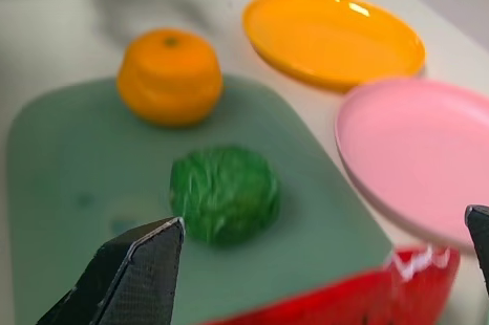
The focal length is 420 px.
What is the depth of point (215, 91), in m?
0.30
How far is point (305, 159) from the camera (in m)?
0.32
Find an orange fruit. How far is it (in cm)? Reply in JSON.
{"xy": [170, 78], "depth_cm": 27.1}
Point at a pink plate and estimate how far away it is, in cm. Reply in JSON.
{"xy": [429, 148], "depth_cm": 35.6}
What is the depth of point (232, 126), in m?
0.33
